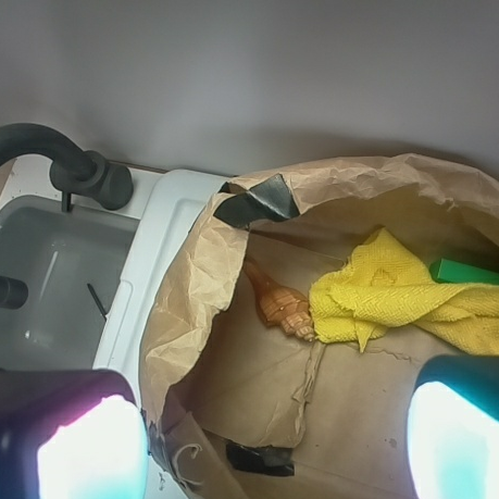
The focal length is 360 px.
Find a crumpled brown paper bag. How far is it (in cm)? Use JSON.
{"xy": [198, 326], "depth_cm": 16.5}
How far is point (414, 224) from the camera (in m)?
0.241
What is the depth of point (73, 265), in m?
0.398
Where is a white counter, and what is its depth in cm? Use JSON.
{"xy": [160, 235], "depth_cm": 30.2}
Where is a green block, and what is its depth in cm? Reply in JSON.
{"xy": [478, 275], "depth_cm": 22.9}
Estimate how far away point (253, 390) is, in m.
0.260
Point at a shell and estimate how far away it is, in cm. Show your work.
Pixel: (278, 303)
Edges: (264, 322), (288, 287)
Span in the image = sqrt((288 - 264)^2 + (322 - 287)^2) = 42 px
Physical span: about 3.0 cm
Distance = focal length * physical span / span in the image = 360 * 3.0 / 42 = 25.7 cm
